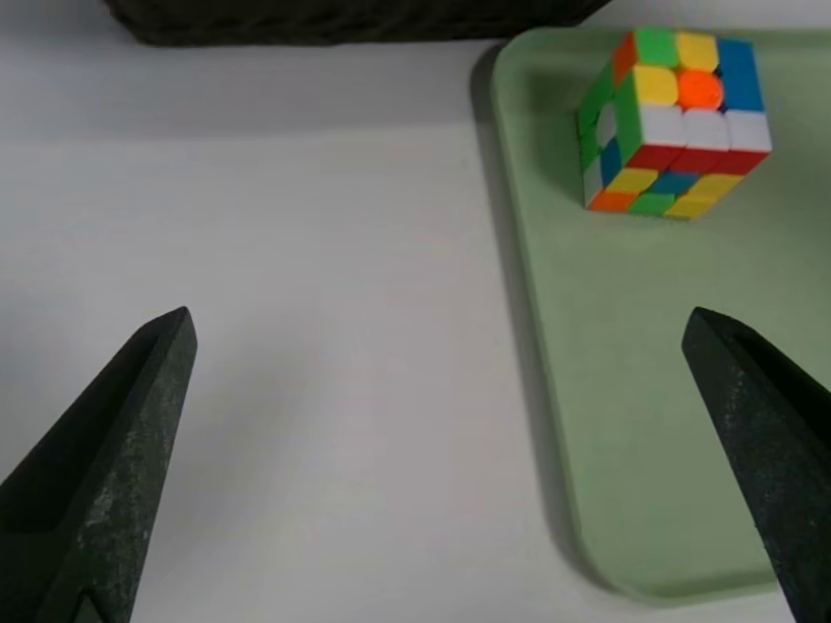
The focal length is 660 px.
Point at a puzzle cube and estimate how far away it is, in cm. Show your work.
Position in the image: (673, 133)
Opposite edges: (577, 114), (769, 132)
Size in the image = √((769 - 577)² + (132 - 114)²) = 193 px
Physical size ≈ 8.2 cm
Distance = focal length · physical size / size in the image = 660 · 8.2 / 193 = 28.0 cm
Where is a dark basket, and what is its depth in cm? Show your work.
Position in the image: (180, 14)
Opposite edges: (113, 14), (590, 14)
Size in the image = 590 - 113 = 477 px
Physical size ≈ 22.0 cm
Distance = focal length · physical size / size in the image = 660 · 22.0 / 477 = 30.4 cm
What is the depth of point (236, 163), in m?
0.294
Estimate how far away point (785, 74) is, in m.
0.346
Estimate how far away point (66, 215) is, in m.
0.277
